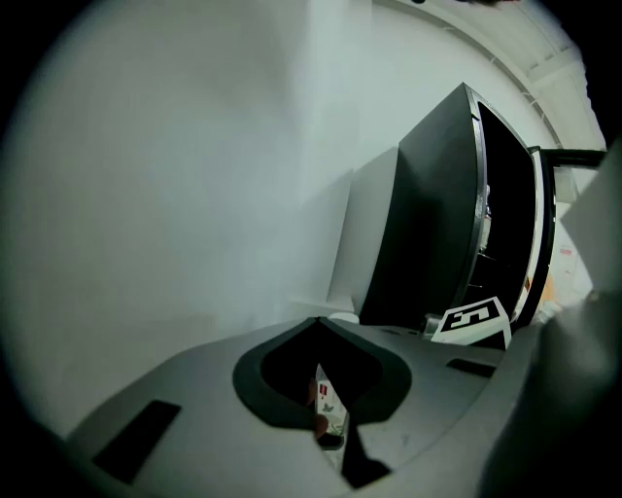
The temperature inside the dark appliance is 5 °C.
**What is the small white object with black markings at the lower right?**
It looks like a white block or cube bearing a black-and-white square marker.

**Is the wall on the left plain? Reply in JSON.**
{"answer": "yes"}

**i need the depth for pixel (352,245)**
50.4 cm

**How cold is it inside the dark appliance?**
It is 5 °C inside the dark appliance.

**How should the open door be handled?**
Push it gently by its edge and make sure nothing is in the way before it closes.

